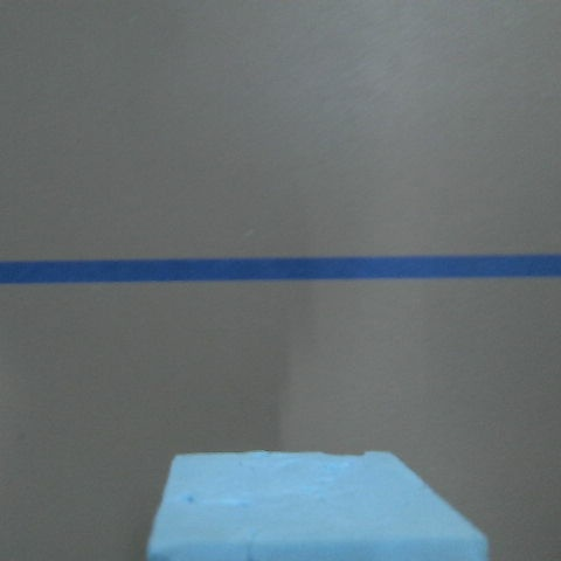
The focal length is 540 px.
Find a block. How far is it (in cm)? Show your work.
Location: (247, 505)
Opposite edges: (160, 506), (449, 506)
Span in the image = 449 - 160 = 289 px
Physical span ≈ 6.3 cm
Distance from the camera = focal length × physical span / span in the image = 540 × 6.3 / 289 = 11.8 cm
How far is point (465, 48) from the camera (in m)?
0.226
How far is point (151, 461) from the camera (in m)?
0.220
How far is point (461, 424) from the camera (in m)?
0.224
